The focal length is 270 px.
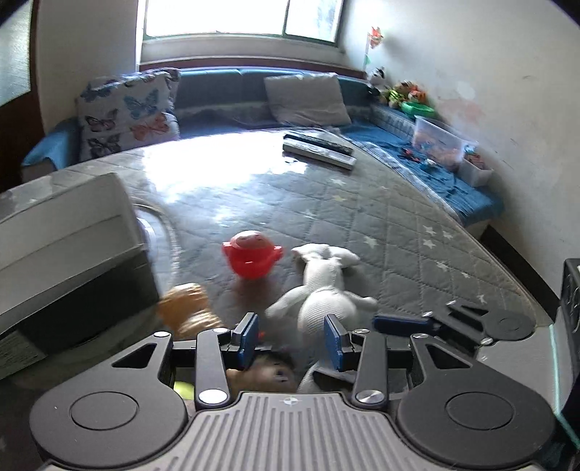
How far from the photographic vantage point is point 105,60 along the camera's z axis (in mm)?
1092

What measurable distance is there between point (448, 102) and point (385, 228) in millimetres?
1904

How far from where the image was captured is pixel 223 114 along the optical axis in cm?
161.2

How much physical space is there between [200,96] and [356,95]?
127.7 centimetres

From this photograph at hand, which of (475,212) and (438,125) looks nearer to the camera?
(475,212)

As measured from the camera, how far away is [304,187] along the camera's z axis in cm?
43.4

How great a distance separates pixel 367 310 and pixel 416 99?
2.16 meters

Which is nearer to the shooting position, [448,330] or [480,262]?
[448,330]

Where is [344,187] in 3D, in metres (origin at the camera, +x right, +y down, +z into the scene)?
(0.091, -0.117, 0.455)

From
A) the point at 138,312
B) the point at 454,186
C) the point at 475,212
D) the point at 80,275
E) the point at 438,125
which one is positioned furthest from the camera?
the point at 438,125

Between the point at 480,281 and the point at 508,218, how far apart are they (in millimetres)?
1616

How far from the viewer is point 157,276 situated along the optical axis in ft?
0.87

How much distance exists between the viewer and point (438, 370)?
0.215 feet

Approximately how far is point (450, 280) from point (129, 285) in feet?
1.23

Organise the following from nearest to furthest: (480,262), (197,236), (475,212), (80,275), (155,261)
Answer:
(80,275)
(155,261)
(197,236)
(480,262)
(475,212)

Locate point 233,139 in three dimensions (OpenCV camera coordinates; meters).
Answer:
(-0.133, -0.259, 0.560)

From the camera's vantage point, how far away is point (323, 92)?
1.70m

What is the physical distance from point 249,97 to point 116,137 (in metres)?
0.96

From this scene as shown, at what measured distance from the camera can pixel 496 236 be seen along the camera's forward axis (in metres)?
1.49

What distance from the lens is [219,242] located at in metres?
0.31

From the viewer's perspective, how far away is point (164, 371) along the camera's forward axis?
0.07 meters

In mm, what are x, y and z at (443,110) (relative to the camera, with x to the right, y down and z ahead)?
(1154, -1098, 1602)

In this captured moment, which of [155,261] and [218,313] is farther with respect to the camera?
[155,261]
